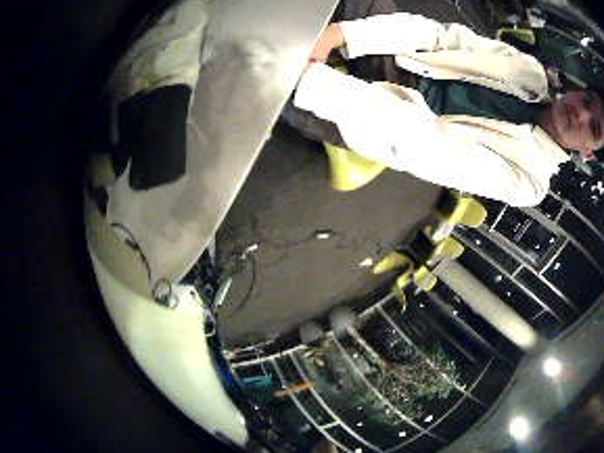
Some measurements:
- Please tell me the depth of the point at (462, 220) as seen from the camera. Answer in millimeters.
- 1580 mm
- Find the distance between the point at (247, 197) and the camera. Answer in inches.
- 40.1 in
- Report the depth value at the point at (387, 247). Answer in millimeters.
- 2052 mm
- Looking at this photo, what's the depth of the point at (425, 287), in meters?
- 2.367 m
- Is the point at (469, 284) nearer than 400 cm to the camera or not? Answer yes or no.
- yes
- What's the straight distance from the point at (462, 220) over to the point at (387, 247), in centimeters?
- 135.2 cm
